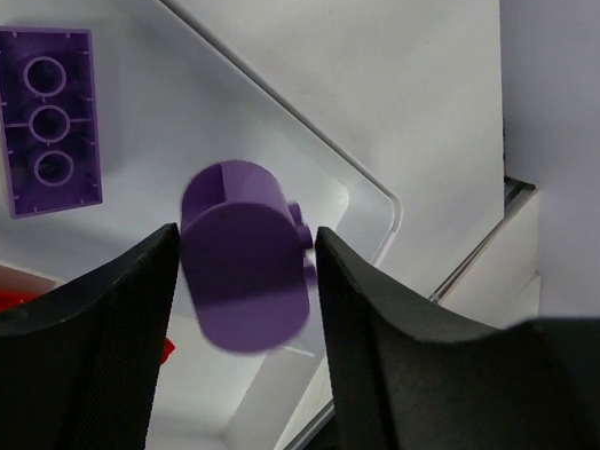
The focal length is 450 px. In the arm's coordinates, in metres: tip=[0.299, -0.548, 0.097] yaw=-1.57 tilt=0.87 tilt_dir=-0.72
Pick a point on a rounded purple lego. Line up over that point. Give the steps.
Rounded purple lego: pixel (241, 267)
Spot straight below the gripper: (245, 231)
Offset right in the picture ≈ -0.009 m
Offset up in the picture ≈ -0.006 m
Picture right, in the arm's axes = (cos(yaw), sin(yaw)) = (cos(-1.57), sin(-1.57)) = (0.001, -1.000)
Picture up, in the arm's axes = (-sin(yaw), cos(yaw)) = (1.000, 0.001)
Move = offset right · picture right + offset up · picture up = -0.009 · (0.001, -1.000) + (-0.006) · (1.000, 0.001) = (-0.006, 0.009) m
New position = tip + move = (0.299, -0.548) + (-0.006, 0.009) = (0.293, -0.539) m
Length of the move = √((-0.006)² + 0.009²) = 0.011 m
Lined up before the move (within 0.02 m)? 0.011 < 0.02, so yes
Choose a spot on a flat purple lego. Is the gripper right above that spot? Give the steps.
Flat purple lego: pixel (45, 117)
Spot straight below the gripper: (245, 231)
Offset right in the picture ≈ -0.047 m
Offset up in the picture ≈ 0.037 m
Picture right, in the arm's axes = (cos(yaw), sin(yaw)) = (cos(-1.57), sin(-1.57)) = (0.001, -1.000)
Picture up, in the arm's axes = (-sin(yaw), cos(yaw)) = (1.000, 0.001)
Move = offset right · picture right + offset up · picture up = -0.047 · (0.001, -1.000) + 0.037 · (1.000, 0.001) = (0.037, 0.047) m
New position = tip + move = (0.299, -0.548) + (0.037, 0.047) = (0.336, -0.501) m
Length of the move = √(0.037² + 0.047²) = 0.060 m
Lined up (within 0.02 m)? 0.060 ≥ 0.02, so no
